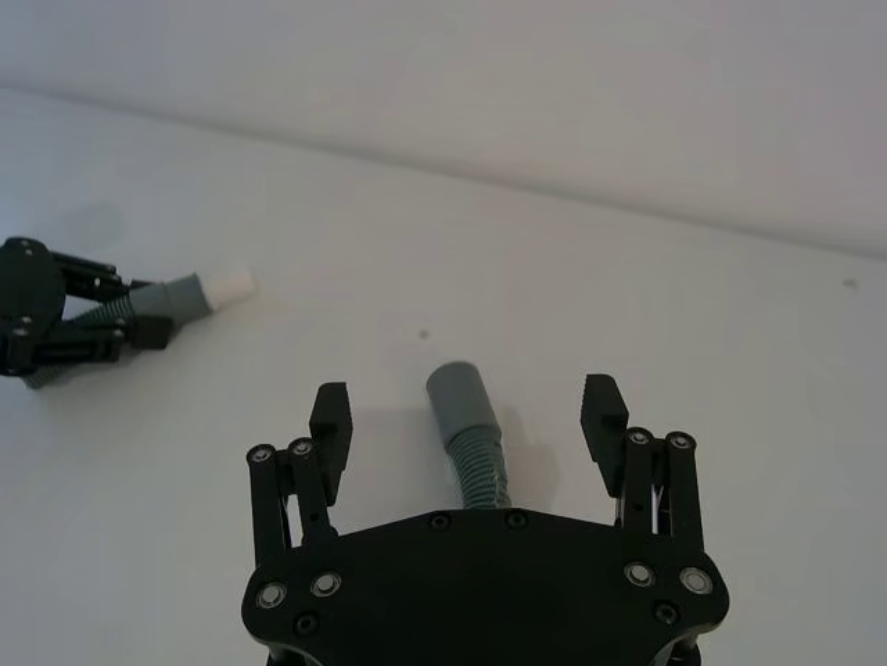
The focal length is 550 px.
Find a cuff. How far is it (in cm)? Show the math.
Pixel: (458, 396)
Opposite edges: (434, 414), (486, 396)
Size in pixels = sqrt((486 - 434)**2 + (414 - 396)**2) = 55 px
Real size ~ 2.6 cm
Distance = focal length * real size / size in pixels = 550 * 2.6 / 55 = 26.0 cm
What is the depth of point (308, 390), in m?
0.300
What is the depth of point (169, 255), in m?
0.369
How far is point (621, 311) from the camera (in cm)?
34.0
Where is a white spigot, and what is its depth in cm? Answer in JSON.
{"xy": [229, 287], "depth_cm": 32.7}
